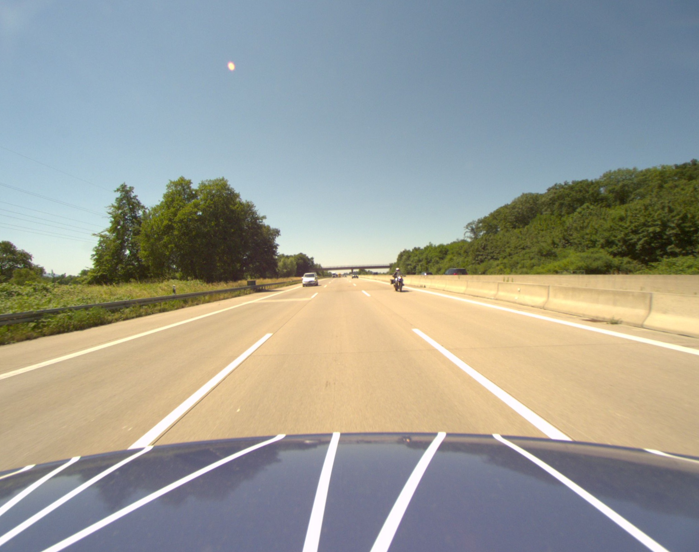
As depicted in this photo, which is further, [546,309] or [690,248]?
[690,248]

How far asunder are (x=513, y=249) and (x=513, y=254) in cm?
139

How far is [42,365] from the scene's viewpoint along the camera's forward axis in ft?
20.2

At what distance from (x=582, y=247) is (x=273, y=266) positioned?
54406mm

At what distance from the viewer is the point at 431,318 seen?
35.0ft

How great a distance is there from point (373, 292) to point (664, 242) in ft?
130

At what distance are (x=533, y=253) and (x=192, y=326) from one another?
60938 millimetres

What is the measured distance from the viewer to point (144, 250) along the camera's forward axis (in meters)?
33.9

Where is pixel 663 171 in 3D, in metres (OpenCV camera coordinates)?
(77.50, -25.80, 80.53)

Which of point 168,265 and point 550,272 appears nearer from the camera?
point 168,265

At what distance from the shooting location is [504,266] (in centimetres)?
6314

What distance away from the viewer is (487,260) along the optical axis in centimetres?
6775

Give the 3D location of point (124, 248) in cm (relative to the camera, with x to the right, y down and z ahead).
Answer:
(-3041, -373, 4076)

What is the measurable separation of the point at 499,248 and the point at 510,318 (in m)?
66.2

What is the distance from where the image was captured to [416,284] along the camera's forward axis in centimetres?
2980

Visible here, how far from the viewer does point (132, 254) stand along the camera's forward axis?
39.2m

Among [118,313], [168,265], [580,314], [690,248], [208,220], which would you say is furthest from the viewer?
[690,248]

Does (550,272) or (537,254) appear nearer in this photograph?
(550,272)

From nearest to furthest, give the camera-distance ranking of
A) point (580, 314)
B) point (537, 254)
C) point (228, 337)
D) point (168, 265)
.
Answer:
point (228, 337), point (580, 314), point (168, 265), point (537, 254)

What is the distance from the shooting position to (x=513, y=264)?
57925 millimetres

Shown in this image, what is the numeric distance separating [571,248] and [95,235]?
7265 centimetres

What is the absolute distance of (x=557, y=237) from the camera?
53.8 m

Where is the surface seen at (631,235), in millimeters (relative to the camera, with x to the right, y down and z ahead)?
(35780, -5114, 41307)
